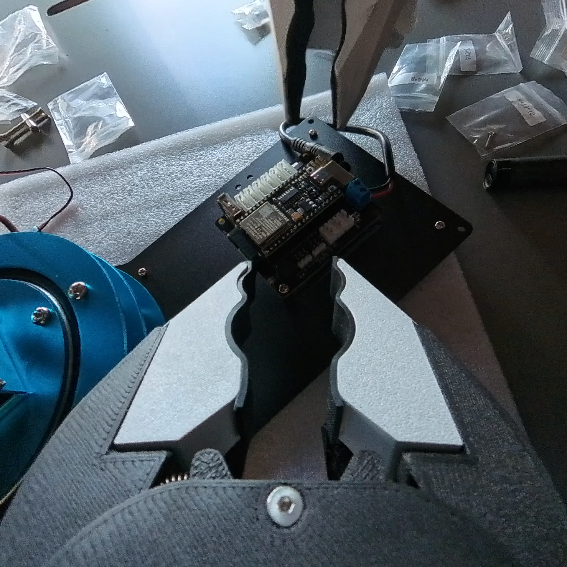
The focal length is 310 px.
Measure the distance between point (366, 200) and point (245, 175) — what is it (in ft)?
0.288

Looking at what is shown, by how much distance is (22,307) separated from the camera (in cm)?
11.2

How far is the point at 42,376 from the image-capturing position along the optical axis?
0.329 ft

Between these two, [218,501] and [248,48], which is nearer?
[218,501]

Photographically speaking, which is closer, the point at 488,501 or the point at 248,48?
the point at 488,501

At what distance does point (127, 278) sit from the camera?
13.8 cm

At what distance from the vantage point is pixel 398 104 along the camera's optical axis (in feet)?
0.701

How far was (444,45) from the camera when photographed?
0.223m

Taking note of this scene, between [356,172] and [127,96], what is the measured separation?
0.222 m

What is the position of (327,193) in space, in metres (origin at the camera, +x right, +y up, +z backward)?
(0.022, 0.044, -0.154)

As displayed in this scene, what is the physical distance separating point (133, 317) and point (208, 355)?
0.045 metres

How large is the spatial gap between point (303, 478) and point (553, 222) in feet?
0.613

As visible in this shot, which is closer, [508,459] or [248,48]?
[508,459]

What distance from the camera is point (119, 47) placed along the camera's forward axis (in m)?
0.309

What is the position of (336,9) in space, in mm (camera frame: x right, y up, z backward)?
(31, 159, -184)

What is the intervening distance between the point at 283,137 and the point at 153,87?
6.01 inches

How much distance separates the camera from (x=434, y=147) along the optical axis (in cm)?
19.7

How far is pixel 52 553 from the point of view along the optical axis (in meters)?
0.049

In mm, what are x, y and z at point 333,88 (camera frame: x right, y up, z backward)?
(25, 97, -156)

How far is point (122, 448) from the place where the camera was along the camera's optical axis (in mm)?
63

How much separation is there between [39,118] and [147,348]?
1.020ft
